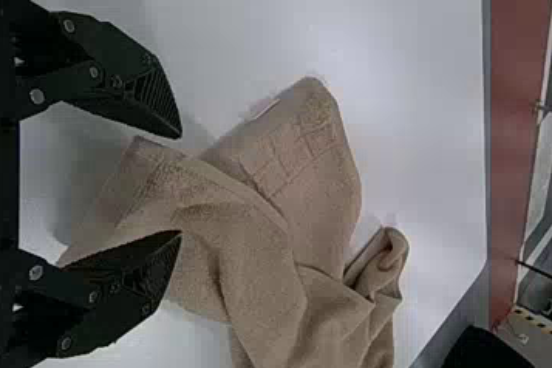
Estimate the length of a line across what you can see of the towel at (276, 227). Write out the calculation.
Real span ≈ 19.8 cm
Endpoints: (221, 321), (340, 122)
Apparent span = √((340 − 221)² + (321 − 122)²) = 232 px
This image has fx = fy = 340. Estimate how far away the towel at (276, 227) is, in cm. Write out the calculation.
Depth = focal length × real span / apparent span = 340 × 19.8 / 232 = 29.0 cm
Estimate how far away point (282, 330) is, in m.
0.316
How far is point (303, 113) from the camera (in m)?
0.268
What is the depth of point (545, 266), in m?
6.094
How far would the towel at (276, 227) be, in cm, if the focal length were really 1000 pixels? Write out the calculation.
Depth = focal length × real span / apparent span = 1000 × 19.8 / 232 = 85.3 cm
